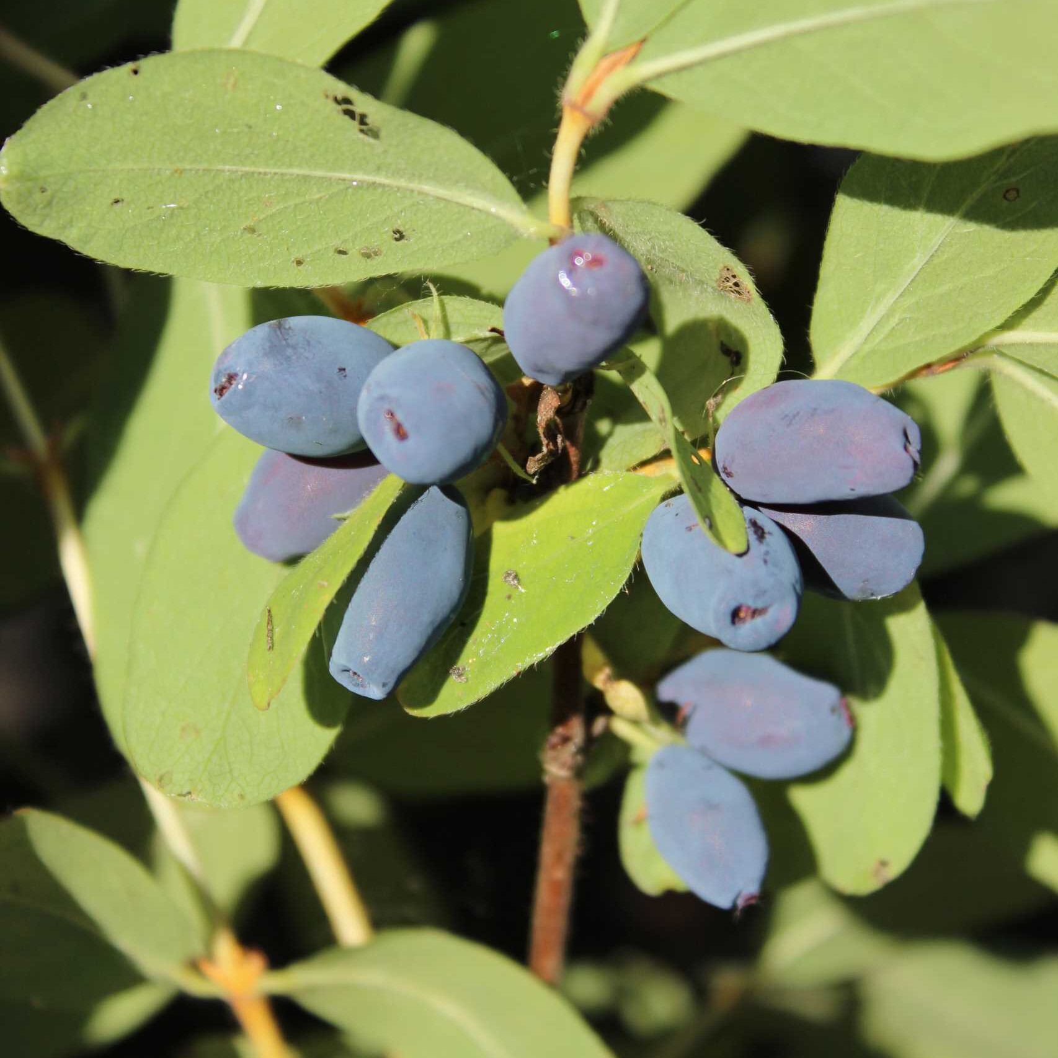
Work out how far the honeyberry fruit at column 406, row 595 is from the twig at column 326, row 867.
65 millimeters

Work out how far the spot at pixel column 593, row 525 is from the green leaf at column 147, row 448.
55 millimeters

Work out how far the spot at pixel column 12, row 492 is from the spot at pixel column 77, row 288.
28 millimeters

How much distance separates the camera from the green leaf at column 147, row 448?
172 millimeters

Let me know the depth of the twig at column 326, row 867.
186 millimeters

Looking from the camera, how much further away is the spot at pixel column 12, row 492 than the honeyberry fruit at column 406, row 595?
69 millimeters

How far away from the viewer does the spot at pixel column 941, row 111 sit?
126 millimeters

